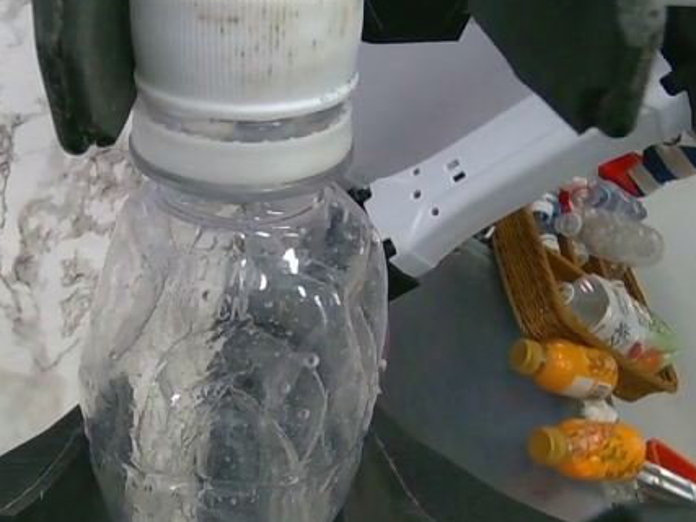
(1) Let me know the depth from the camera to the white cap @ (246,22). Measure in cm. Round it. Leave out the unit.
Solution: 7
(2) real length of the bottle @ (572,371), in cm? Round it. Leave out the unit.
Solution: 13
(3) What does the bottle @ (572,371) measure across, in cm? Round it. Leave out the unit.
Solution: 6
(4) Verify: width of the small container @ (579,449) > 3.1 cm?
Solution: yes
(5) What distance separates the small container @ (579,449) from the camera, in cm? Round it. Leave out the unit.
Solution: 68
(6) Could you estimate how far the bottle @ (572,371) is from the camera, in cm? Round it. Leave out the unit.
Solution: 74
